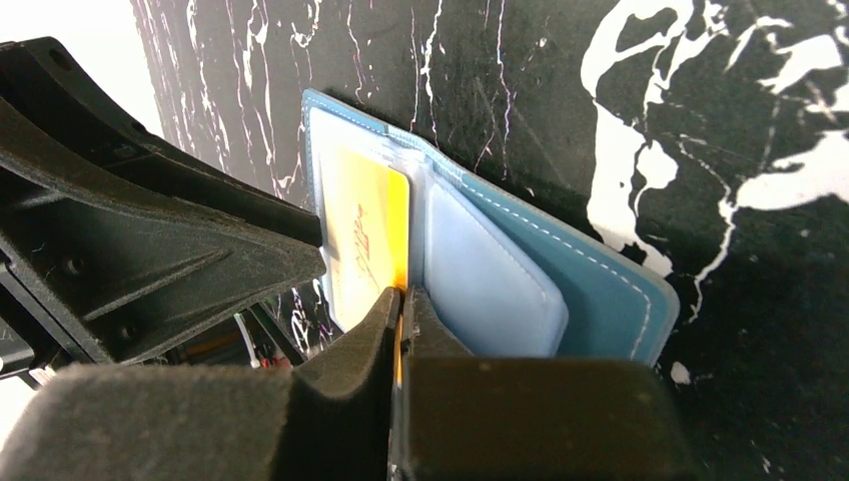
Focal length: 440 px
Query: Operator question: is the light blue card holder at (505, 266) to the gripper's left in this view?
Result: no
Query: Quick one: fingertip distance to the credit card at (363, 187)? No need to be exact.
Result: 4 cm
